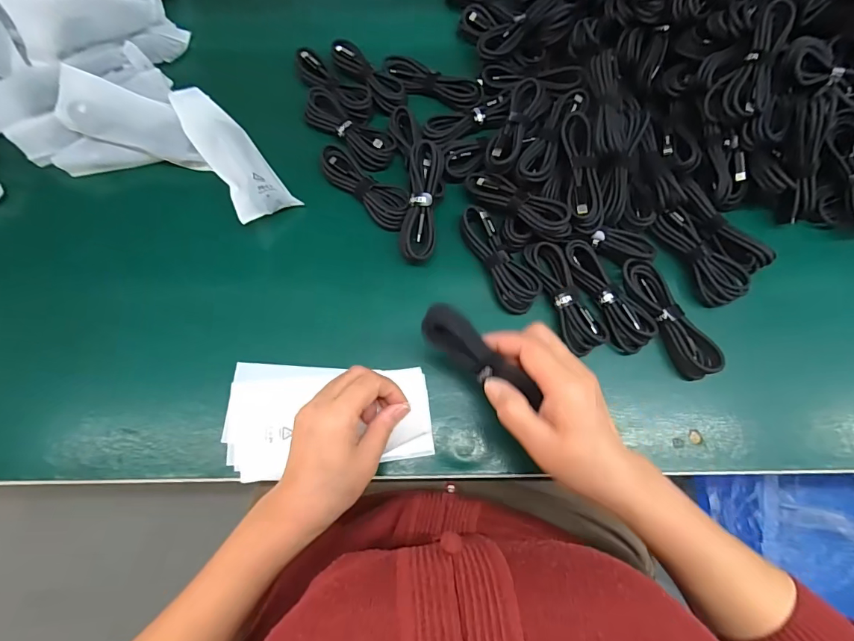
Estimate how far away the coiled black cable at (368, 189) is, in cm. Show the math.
Opposite edges: (321, 160), (404, 217)
True size ≈ 9.9 cm
Size in the image = √((404 - 321)² + (217 - 160)²) = 101 px
Focal length ≈ 430 px
Distance = focal length × true size / size in the image = 430 × 9.9 / 101 = 42.1 cm
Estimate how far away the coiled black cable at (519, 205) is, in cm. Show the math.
Opposite edges: (464, 183), (571, 229)
True size ≈ 10.8 cm
Size in the image = √((571 - 464)² + (229 - 183)²) = 116 px
Distance = focal length × true size / size in the image = 430 × 10.8 / 116 = 40.0 cm
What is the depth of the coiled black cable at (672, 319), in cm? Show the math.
Opposite edges: (626, 260), (708, 374)
True size ≈ 12.5 cm
Size in the image = √((708 - 626)² + (374 - 260)²) = 140 px
Distance = focal length × true size / size in the image = 430 × 12.5 / 140 = 38.4 cm
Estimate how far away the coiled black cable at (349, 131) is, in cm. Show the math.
Opposite edges: (307, 101), (390, 163)
True size ≈ 10.7 cm
Size in the image = √((390 - 307)² + (163 - 101)²) = 104 px
Distance = focal length × true size / size in the image = 430 × 10.7 / 104 = 44.2 cm
